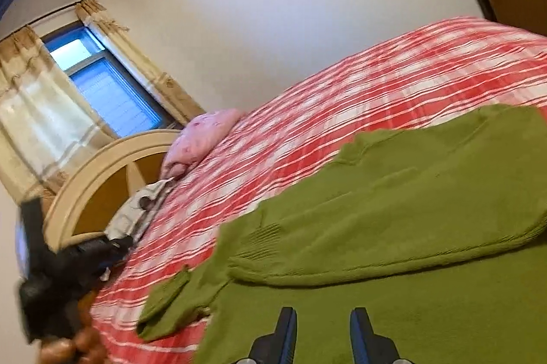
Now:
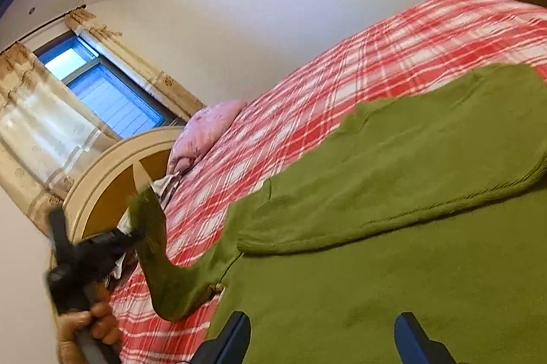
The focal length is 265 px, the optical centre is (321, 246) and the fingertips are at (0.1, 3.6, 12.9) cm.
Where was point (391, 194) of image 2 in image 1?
[384, 239]
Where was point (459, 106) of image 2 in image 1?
[460, 148]
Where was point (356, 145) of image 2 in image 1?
[352, 179]
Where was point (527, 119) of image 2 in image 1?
[529, 171]
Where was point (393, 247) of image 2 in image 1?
[383, 294]
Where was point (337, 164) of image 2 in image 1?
[331, 197]
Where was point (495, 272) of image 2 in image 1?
[482, 331]
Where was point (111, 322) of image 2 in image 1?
[100, 354]
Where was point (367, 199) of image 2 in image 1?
[359, 241]
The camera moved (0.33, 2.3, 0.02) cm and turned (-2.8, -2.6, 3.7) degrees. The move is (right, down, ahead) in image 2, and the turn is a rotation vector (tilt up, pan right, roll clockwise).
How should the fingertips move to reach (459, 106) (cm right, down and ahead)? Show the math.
Same point in image 1: (460, 148)
Lens distortion: too large to triangulate
Depth by eye ≈ 21.6 cm
Right of the camera ≈ 14.1 cm
Down from the camera ≈ -14.4 cm
From the fingertips = (right, down, depth) − fingertips = (14.1, -14.4, 21.6) − (0.1, 3.6, 12.9) = (14.0, -18.0, 8.7) cm
Would closing now pinch that exact spot? no
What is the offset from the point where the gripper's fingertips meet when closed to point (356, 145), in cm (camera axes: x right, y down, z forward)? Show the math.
Same point in image 1: (352, 179)
Lens distortion: too large to triangulate
Depth by eye ≈ 29.6 cm
Right of the camera ≈ 4.2 cm
Down from the camera ≈ -12.0 cm
From the fingertips = (right, down, depth) − fingertips = (4.2, -12.0, 29.6) − (0.1, 3.6, 12.9) = (4.1, -15.6, 16.7) cm
Would closing now pinch that exact spot? no
